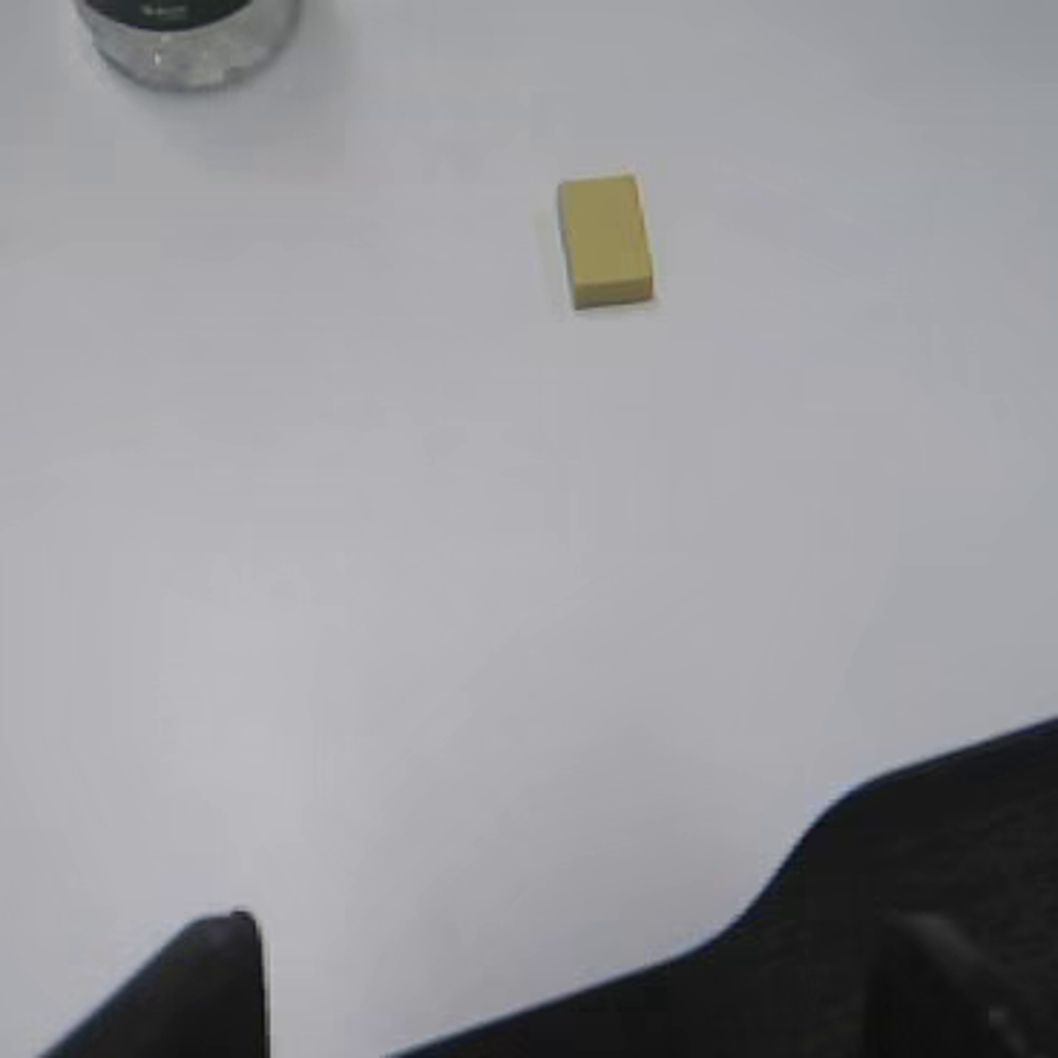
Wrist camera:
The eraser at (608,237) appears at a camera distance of 37.1 cm.
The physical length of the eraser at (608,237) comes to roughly 3.5 cm.
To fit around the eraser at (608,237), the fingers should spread 2.2 cm.
